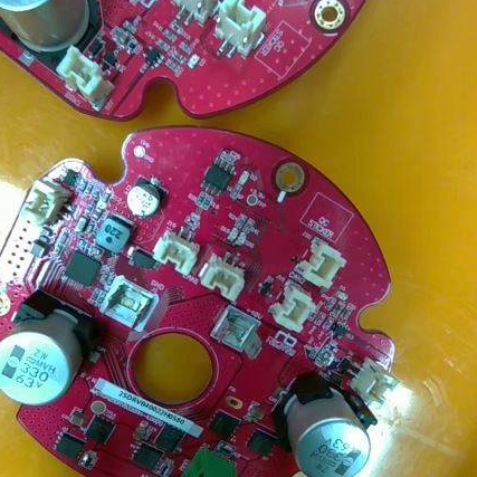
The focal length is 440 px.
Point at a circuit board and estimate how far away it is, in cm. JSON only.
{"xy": [230, 203], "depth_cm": 9.1}
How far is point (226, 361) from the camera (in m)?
0.101
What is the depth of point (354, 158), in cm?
10.6
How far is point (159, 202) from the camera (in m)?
0.087
